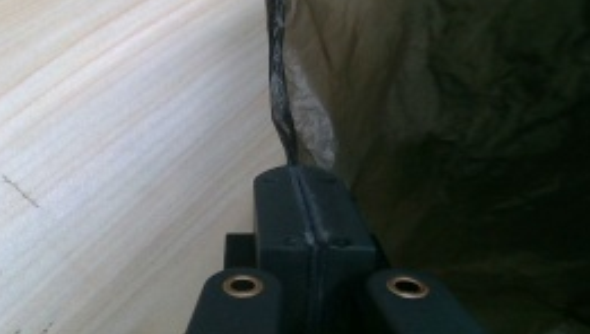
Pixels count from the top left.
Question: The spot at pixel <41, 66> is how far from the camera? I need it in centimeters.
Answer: About 21.4 cm.

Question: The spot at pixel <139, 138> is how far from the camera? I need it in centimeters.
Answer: About 21.0 cm.

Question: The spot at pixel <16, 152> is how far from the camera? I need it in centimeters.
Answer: About 19.0 cm.

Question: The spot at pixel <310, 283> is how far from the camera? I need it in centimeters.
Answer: About 8.3 cm.

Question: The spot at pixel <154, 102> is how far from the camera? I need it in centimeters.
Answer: About 22.2 cm.

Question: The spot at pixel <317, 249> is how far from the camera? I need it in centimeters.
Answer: About 8.3 cm.

